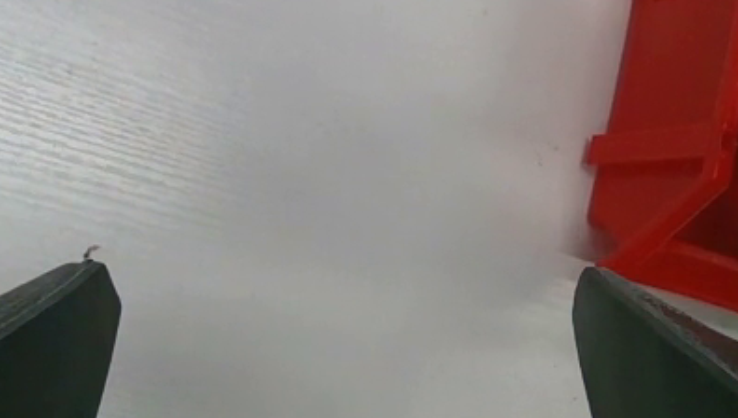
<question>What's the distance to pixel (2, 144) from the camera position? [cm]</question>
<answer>26.7 cm</answer>
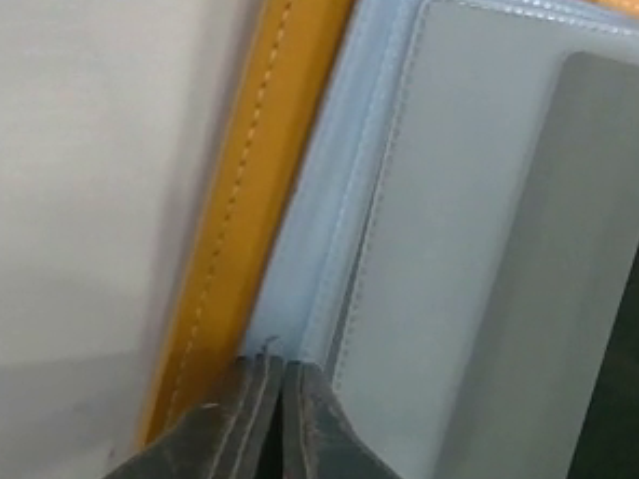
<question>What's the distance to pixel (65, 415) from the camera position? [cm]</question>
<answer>14.6 cm</answer>
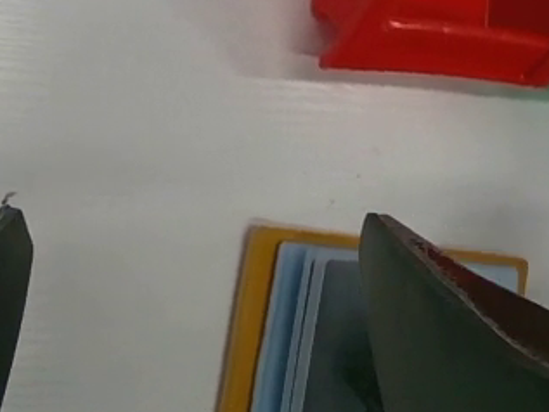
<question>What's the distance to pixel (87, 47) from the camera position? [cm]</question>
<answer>26.5 cm</answer>
